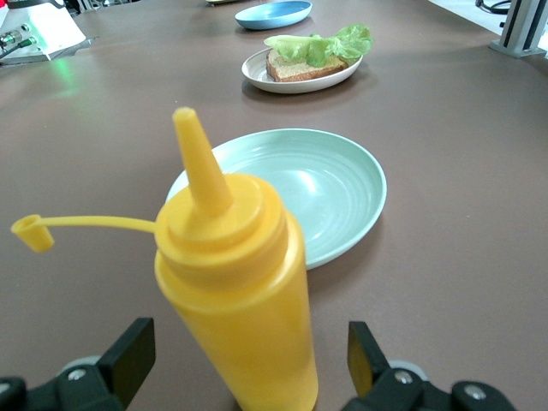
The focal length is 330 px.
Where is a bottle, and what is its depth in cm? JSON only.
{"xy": [231, 267], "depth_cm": 8.1}
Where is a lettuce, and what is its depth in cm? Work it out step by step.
Pixel: (351, 43)
Opposite edges: (280, 54), (372, 40)
Apparent size = √((372 − 280)² + (54 − 40)²) = 93 px
Real size ≈ 14.5 cm
Depth = focal length × real size / apparent size = 330 × 14.5 / 93 = 51.5 cm
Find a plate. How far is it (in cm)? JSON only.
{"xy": [328, 180], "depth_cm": 32.7}
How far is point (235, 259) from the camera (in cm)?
8.0
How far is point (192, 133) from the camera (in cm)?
7.6
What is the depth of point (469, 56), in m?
0.52
